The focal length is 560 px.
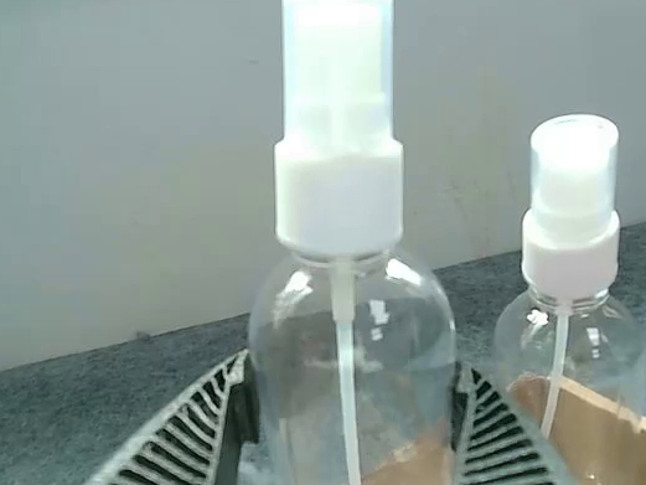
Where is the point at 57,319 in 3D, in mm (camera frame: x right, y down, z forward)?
(-169, 49, 359)

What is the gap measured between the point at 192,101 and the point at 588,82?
9.73 inches

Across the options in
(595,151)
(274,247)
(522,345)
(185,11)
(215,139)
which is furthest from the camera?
(274,247)

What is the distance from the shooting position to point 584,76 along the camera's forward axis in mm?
358

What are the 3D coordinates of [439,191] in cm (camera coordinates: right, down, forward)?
(7.8, -3.4, 37.3)

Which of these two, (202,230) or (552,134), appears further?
(202,230)

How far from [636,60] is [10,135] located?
14.93 inches

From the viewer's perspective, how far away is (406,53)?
0.333 m

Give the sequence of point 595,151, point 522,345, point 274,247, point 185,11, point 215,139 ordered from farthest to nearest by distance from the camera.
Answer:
1. point 274,247
2. point 215,139
3. point 185,11
4. point 522,345
5. point 595,151

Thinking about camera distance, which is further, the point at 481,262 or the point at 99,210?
the point at 481,262

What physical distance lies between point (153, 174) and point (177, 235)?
0.133ft

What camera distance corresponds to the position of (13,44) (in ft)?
0.975

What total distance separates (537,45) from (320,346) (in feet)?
1.002

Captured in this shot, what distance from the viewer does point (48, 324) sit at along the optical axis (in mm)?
359

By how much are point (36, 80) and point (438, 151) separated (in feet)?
0.773

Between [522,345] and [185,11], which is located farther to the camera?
[185,11]

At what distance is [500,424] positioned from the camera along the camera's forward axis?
3.94 inches

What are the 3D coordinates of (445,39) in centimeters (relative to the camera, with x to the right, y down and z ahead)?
(7.2, -11.9, 33.3)

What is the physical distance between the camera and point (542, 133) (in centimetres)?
12.7

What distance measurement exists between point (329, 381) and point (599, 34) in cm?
33.2

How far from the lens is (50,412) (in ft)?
1.012

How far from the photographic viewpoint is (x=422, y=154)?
0.360 m

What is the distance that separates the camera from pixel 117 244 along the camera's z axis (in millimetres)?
348
